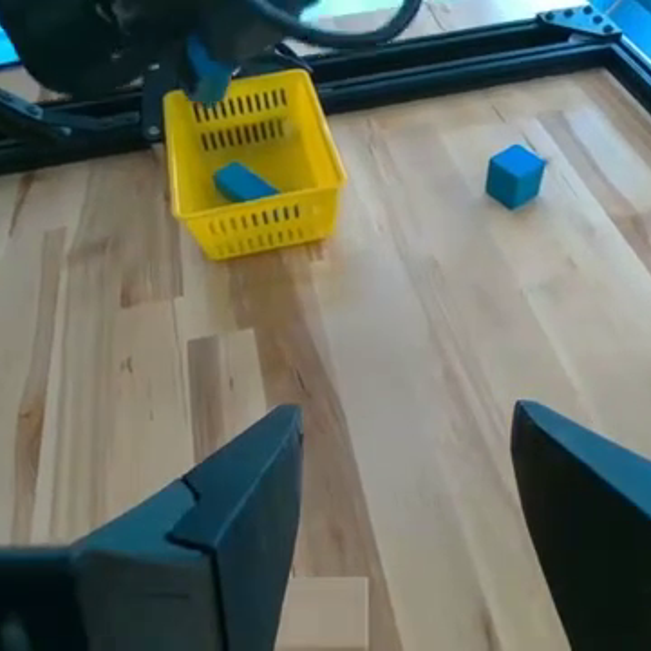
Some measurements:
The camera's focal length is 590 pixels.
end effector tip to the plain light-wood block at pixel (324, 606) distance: 207 mm
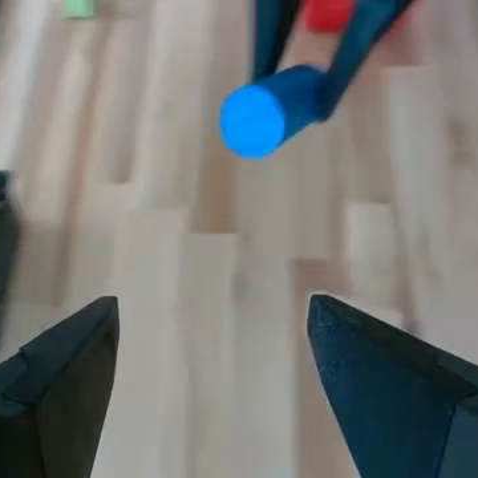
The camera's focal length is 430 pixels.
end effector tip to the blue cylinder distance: 98 mm
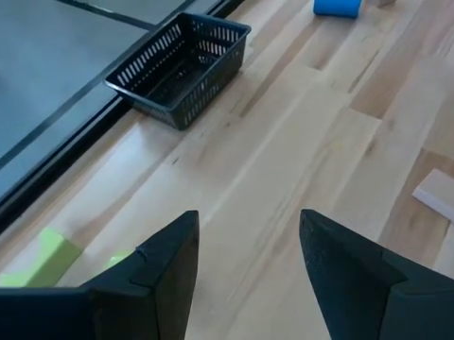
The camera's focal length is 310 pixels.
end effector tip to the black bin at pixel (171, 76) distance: 352 mm
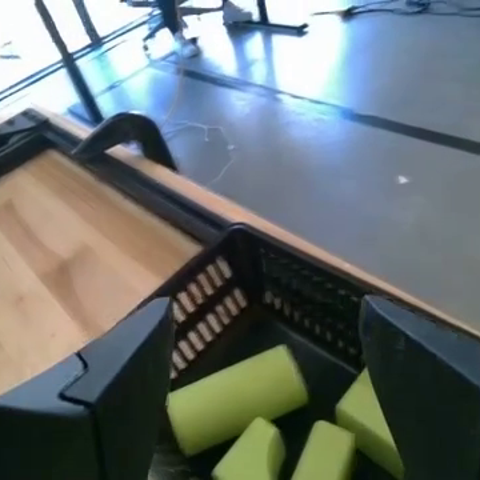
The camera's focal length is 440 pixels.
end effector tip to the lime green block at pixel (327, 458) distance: 85 mm
